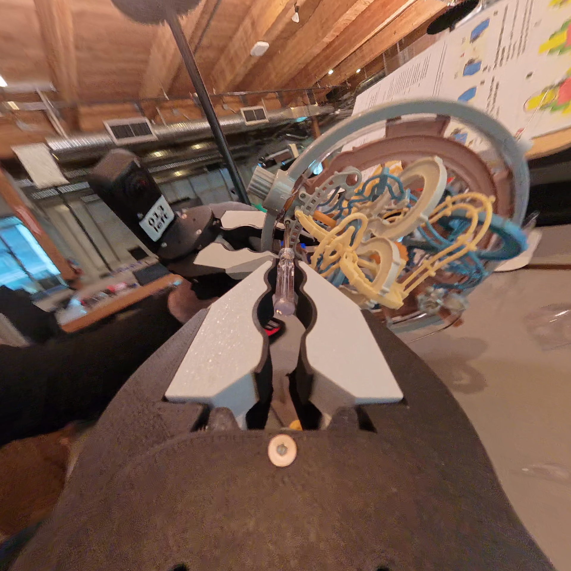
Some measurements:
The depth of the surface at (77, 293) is 138 cm.
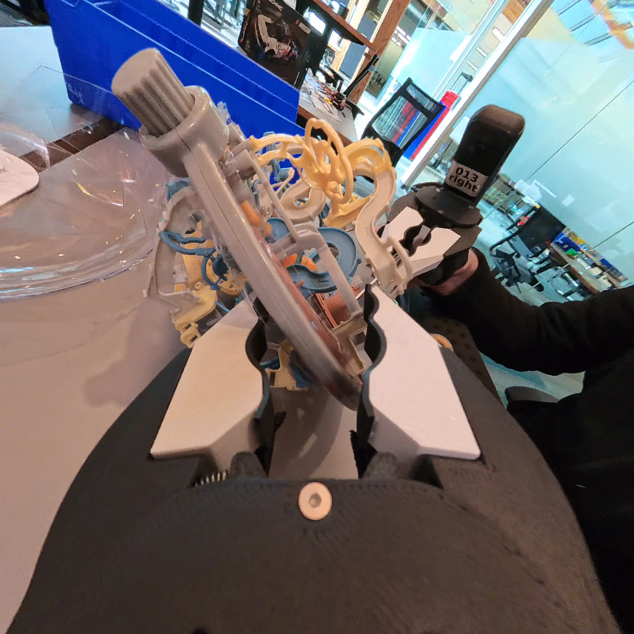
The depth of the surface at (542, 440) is 40 cm.
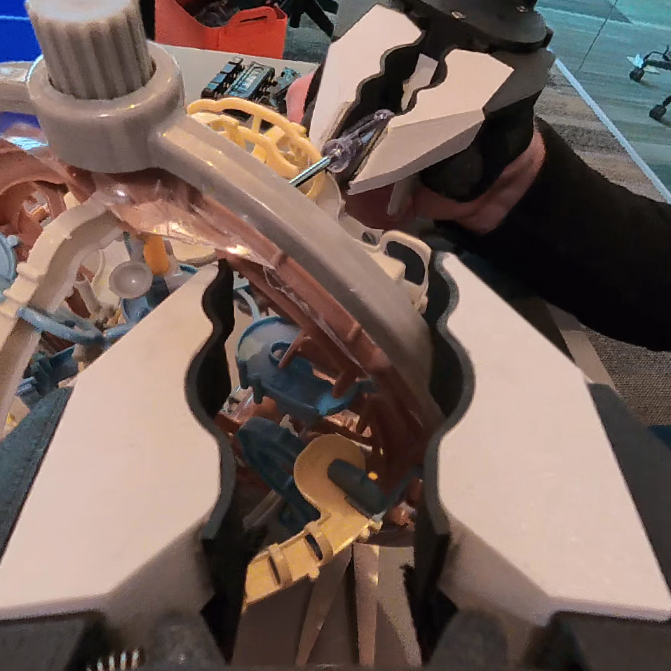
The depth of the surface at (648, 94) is 276 cm.
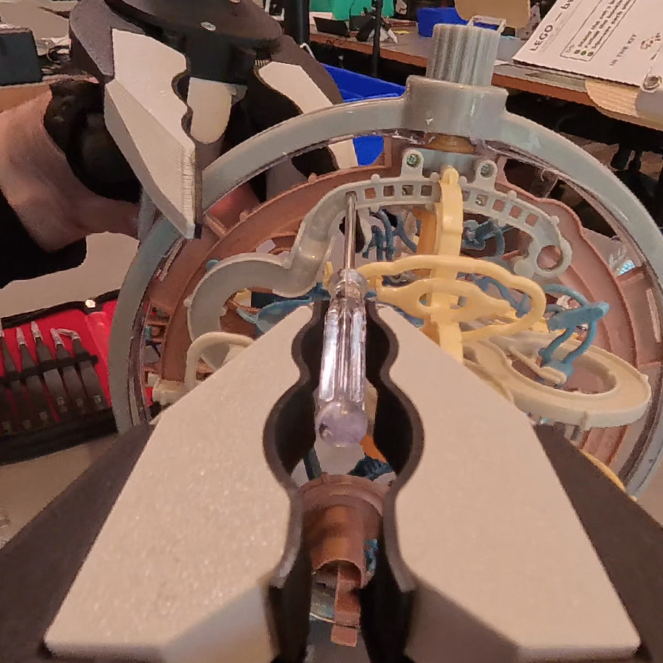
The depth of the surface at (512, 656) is 6 cm.
